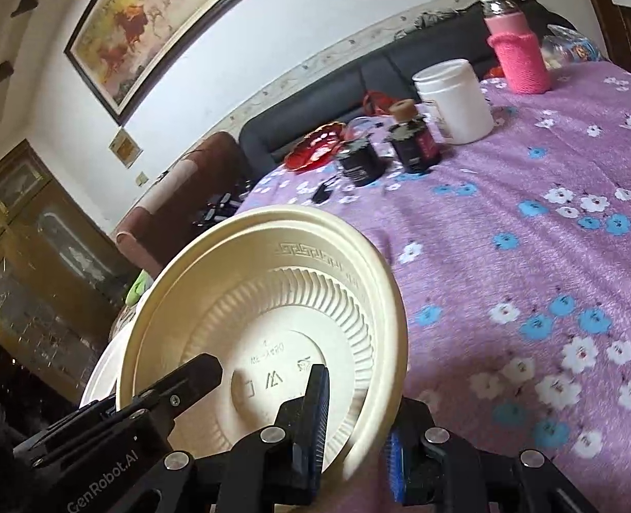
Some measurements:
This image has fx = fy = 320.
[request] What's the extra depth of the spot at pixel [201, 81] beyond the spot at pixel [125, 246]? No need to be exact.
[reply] Approximately 0.39m
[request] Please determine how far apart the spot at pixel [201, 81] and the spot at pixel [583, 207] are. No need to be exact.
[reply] Approximately 2.11m
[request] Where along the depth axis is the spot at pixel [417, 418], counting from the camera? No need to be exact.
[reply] Approximately 0.08m
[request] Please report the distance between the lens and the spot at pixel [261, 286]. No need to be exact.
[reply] Approximately 0.17m
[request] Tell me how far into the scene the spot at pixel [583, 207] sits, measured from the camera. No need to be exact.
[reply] Approximately 0.20m
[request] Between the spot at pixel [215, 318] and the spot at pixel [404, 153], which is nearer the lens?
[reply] The spot at pixel [215, 318]
